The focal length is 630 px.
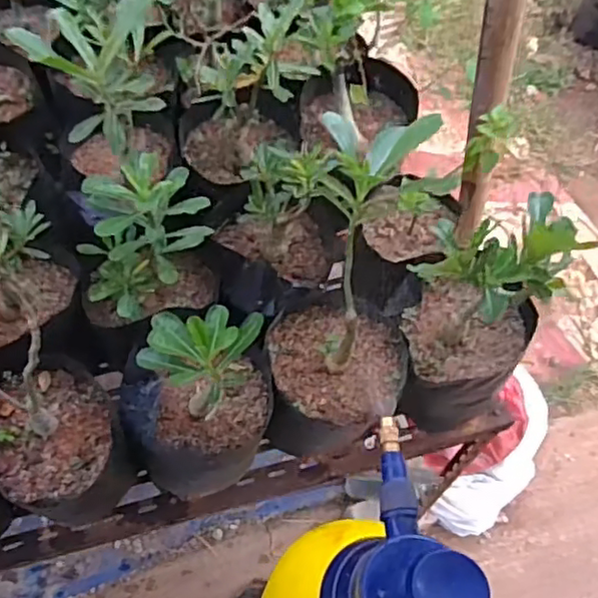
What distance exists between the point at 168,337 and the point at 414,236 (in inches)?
17.27

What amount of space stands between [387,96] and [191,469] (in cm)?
65.5

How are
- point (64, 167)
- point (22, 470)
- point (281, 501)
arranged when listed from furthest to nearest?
point (281, 501) → point (64, 167) → point (22, 470)

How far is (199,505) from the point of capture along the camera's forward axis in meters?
0.887

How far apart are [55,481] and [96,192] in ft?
1.184

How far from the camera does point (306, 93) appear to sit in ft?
3.350

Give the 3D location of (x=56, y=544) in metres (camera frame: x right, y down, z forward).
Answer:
(-0.347, 0.350, 0.824)

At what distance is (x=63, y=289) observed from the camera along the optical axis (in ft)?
2.862

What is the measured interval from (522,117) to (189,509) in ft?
5.586

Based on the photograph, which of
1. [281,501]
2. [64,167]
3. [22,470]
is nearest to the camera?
[22,470]

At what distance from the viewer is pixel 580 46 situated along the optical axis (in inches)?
89.37

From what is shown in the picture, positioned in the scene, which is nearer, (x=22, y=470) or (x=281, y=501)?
(x=22, y=470)

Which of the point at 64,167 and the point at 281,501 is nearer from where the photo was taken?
the point at 64,167

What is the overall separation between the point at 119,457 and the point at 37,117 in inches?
22.29

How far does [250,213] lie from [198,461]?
330 mm

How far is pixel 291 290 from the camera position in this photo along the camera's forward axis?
889mm

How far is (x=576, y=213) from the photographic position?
6.394 ft

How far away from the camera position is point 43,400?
0.776 meters

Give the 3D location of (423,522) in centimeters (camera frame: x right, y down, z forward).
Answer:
(28.4, 53.0, 145.8)

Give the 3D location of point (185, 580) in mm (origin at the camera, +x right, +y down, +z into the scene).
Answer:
(-268, 662, 1377)

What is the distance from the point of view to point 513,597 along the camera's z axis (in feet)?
4.812

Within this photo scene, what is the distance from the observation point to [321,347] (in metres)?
0.845
